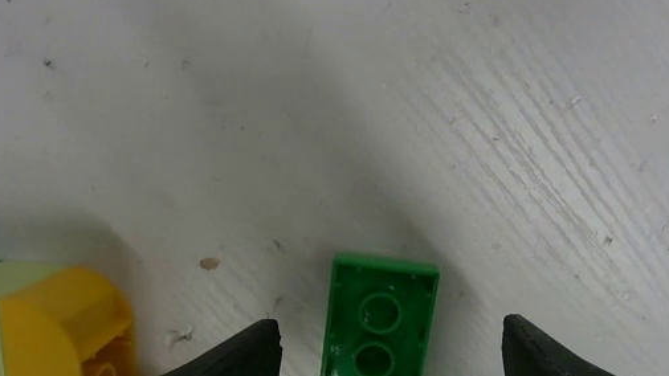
**In the left-right direction, how far is the small dark green lego located at (382, 297) from the fingers?**
0.003 metres left

**Forward gap along the gripper's pointing direction between gripper tips and the small dark green lego located at (382, 297)?**
0.011 metres

